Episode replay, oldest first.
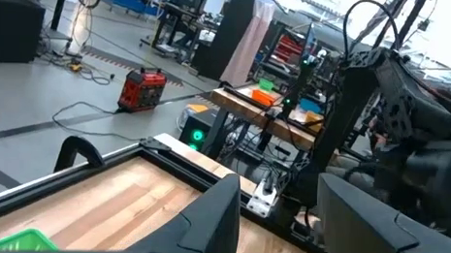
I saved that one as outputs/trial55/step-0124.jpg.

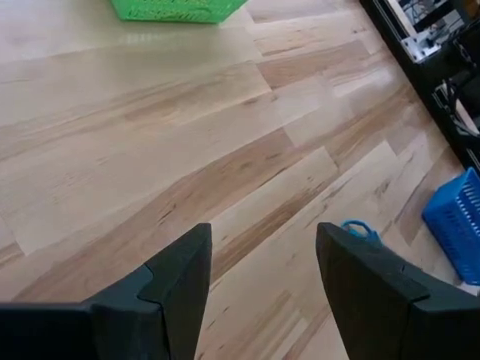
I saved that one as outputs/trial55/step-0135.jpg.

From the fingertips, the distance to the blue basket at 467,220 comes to 0.437 m.
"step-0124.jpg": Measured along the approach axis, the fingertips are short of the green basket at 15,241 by 0.193 m.
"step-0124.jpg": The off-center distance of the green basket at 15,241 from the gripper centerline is 0.283 m to the left.
